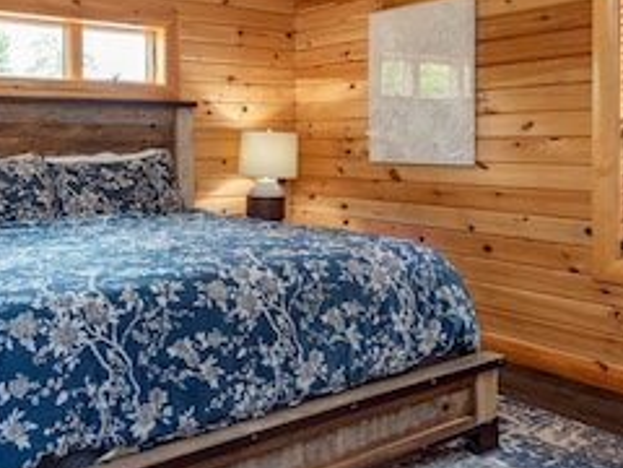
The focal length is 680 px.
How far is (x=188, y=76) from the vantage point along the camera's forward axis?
4.37 m

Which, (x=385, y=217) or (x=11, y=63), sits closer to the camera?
(x=11, y=63)

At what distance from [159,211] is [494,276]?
1.88m

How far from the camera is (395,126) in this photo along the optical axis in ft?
14.5

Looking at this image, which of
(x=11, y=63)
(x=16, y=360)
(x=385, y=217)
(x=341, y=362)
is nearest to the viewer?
(x=16, y=360)

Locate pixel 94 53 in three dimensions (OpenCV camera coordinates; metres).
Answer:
(-1.34, -1.11, 3.94)

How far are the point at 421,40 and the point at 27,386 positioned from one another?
3311 millimetres

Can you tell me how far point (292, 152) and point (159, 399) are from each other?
2.89 m

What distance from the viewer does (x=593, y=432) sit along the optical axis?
10.3ft

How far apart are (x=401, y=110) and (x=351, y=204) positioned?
75cm

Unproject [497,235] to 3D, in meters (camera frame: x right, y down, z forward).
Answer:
(0.97, -0.02, 4.05)

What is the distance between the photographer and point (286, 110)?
5038 mm

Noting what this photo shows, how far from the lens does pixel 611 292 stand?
11.9ft

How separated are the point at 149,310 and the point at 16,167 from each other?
181cm

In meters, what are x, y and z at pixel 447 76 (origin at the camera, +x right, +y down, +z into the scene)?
(0.76, -0.94, 4.13)

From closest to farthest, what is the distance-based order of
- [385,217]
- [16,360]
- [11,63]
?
[16,360] → [11,63] → [385,217]

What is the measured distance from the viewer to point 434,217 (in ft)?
14.2

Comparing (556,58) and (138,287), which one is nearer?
(138,287)

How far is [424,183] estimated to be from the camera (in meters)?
4.35

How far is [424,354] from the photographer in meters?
2.63

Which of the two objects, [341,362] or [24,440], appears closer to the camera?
[24,440]

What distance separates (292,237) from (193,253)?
0.53 m

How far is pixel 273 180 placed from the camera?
469 centimetres
